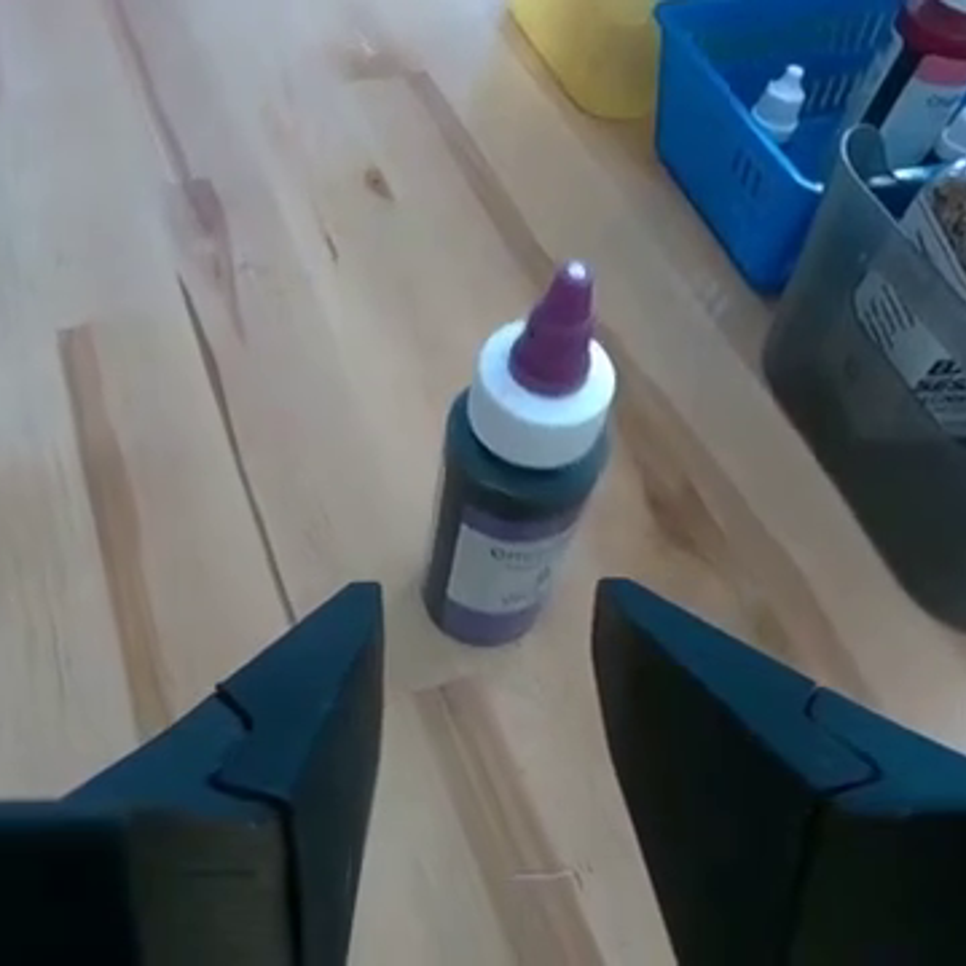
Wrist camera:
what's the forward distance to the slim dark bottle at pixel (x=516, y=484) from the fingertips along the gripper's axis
I'd say 6.9 cm.

